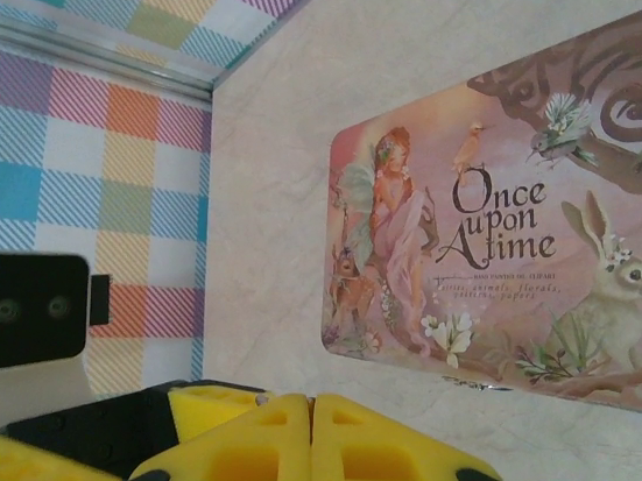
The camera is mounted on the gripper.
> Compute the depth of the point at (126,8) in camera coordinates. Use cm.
66.9
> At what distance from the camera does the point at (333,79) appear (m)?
0.537
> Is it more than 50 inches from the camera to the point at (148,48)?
No.
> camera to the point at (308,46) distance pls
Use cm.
58.9
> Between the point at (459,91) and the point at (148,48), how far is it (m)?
0.650
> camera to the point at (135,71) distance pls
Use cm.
79.8
